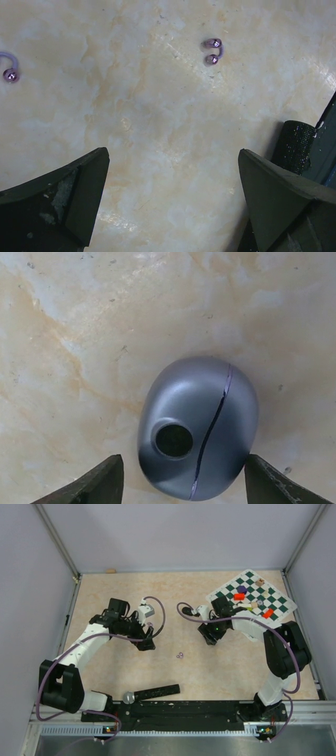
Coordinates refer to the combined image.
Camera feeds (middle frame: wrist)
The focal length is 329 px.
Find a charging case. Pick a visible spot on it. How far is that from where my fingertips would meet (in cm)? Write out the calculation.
Where the fingertips would meet: at (184, 461), depth ≈ 14.9 cm
Charging case: at (199, 427), depth ≈ 12.9 cm
Ahead = object depth - fingertip depth = 12.9 - 14.9 = -2.0 cm
Right of the fingertips ≈ 0.6 cm
Down from the fingertips ≈ -1.6 cm
Total distance = √(ahead² + right² + down²) = √((-2.0)² + 0.6² + (-1.6)²) = 2.6 cm
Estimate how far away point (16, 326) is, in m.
0.141
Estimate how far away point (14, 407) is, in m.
0.157
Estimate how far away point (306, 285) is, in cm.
13.0
